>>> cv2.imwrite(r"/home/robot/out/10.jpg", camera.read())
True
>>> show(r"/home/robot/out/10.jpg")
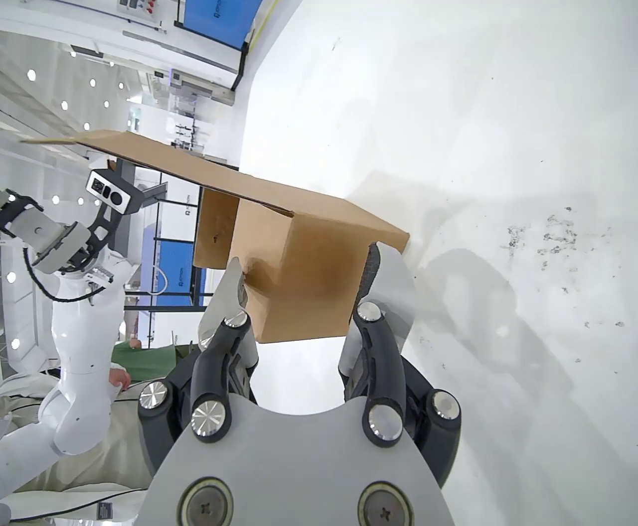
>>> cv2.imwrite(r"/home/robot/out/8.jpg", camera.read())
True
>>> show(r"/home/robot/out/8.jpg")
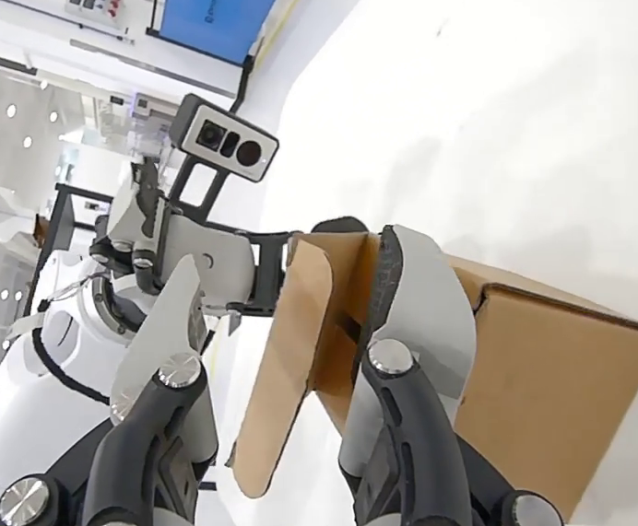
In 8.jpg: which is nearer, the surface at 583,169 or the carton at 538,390 the carton at 538,390
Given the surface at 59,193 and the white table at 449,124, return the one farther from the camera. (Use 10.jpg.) the surface at 59,193
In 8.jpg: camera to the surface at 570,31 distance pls 21.8 centimeters
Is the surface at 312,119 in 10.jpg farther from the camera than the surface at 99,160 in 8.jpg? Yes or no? no
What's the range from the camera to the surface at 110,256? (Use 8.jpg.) 20.9 centimeters
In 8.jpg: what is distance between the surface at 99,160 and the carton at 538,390 535.6 centimeters
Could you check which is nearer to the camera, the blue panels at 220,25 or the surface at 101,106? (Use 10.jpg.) the blue panels at 220,25
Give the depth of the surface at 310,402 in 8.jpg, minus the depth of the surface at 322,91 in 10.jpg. 13.7 centimeters
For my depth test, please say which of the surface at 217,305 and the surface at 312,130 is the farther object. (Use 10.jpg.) the surface at 312,130
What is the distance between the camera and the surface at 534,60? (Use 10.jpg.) 8.7 centimeters
